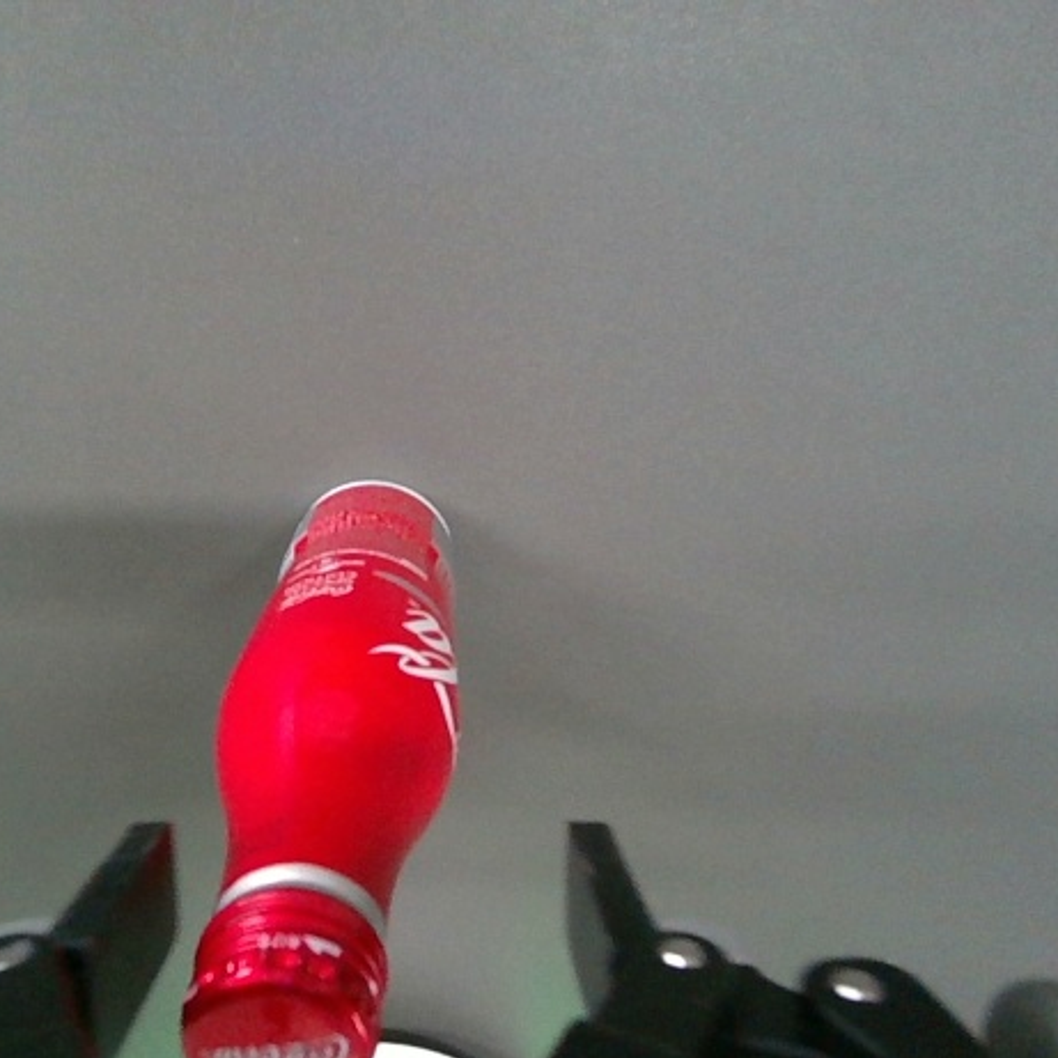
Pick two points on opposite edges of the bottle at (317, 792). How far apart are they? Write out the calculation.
True span ≈ 3.7 cm
Edge pixels: (218, 780), (437, 807)
Apparent span = √((437 − 218)² + (807 − 780)²) = 221 px
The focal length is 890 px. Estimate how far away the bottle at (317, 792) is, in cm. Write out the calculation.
Distance = focal length × true span ÷ apparent span = 890 × 3.7 ÷ 221 = 14.9 cm
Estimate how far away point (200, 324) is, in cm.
25.9
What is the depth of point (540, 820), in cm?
32.9
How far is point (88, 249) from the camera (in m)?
0.250
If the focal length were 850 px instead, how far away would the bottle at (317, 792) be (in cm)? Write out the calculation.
Distance = focal length × true span ÷ apparent span = 850 × 3.7 ÷ 221 = 14.2 cm
